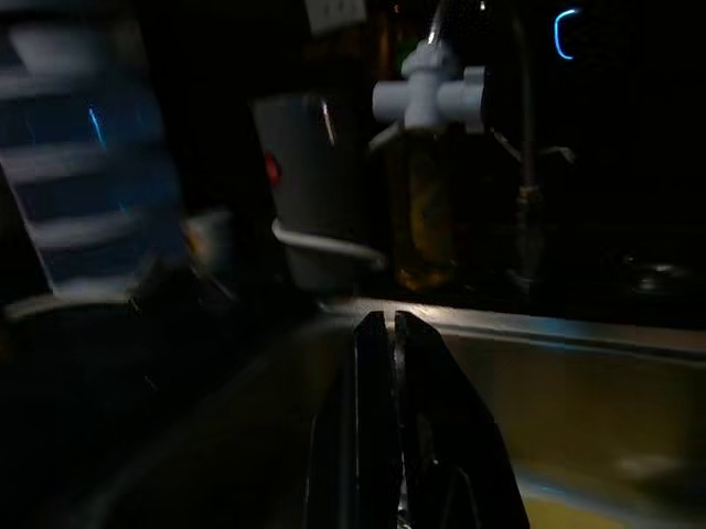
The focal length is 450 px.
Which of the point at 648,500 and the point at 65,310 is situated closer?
the point at 648,500

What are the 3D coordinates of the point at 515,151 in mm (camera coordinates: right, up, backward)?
(161, 103, -440)

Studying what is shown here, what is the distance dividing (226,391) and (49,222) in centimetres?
40.8

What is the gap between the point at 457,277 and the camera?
491 mm

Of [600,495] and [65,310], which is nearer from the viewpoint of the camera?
[600,495]

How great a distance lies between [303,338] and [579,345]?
27.3cm

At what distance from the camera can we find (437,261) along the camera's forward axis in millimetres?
481

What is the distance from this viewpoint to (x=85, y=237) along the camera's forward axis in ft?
2.016

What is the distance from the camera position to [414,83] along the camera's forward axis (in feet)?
0.991

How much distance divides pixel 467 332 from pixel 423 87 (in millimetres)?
244

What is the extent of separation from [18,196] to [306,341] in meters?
0.455

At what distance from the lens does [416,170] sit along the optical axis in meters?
0.443

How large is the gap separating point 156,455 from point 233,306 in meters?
0.211

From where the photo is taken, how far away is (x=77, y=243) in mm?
618

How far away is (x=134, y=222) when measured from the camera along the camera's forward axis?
2.067 ft

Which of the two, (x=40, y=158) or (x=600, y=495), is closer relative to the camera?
(x=600, y=495)

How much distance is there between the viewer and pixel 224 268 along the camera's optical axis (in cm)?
67.0

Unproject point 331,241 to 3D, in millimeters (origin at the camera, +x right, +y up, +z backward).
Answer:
(-24, 15, -491)

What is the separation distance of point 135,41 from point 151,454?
1.916 ft

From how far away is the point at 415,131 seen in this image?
0.314 m

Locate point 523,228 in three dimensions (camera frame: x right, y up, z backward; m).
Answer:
(0.163, 0.026, -0.426)
